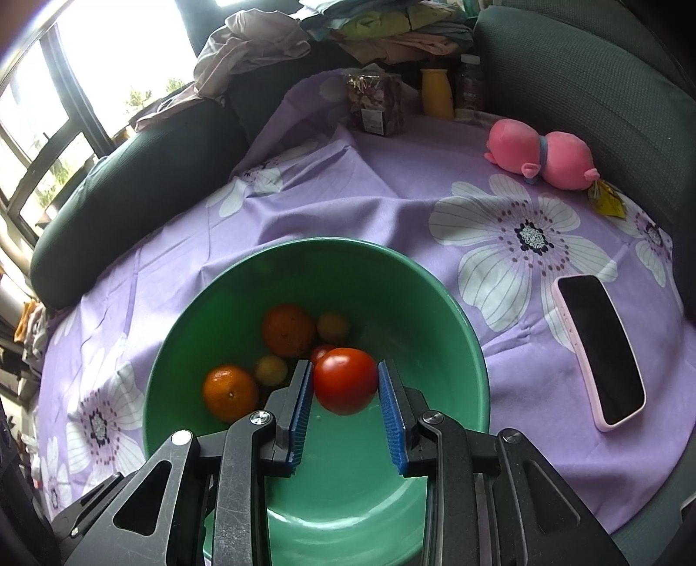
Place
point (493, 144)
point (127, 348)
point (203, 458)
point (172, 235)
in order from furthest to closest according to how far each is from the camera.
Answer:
point (172, 235) > point (493, 144) > point (127, 348) > point (203, 458)

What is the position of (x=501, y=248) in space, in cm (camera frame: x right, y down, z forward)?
(15.4, -5.0, 23.4)

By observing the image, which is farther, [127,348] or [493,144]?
[493,144]

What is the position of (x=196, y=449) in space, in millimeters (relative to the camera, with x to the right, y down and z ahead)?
(-45, 45, 62)

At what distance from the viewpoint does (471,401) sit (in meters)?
0.098

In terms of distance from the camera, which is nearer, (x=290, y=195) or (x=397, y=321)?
(x=397, y=321)

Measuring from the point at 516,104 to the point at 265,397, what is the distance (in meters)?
0.628

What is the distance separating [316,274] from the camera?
0.185 m

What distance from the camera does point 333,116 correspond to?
433mm

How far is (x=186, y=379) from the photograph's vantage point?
6.58 inches

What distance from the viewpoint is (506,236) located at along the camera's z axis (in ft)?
0.800

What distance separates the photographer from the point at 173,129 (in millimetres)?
373

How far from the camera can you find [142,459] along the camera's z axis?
0.182 meters

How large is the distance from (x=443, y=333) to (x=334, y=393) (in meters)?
0.061

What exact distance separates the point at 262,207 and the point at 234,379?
0.723 ft

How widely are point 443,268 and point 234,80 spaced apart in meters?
0.542

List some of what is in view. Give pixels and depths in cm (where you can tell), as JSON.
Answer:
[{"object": "pink case", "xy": [598, 355]}, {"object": "yellow bottle", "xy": [436, 92], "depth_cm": 40.5}, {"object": "dark sofa cushion", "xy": [587, 82]}, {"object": "dark bottle", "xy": [469, 85], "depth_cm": 37.0}, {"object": "purple flowered cloth", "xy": [391, 209], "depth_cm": 25.2}, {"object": "pink plush toy", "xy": [540, 155], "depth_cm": 25.6}]

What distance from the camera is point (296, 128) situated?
42.7 cm
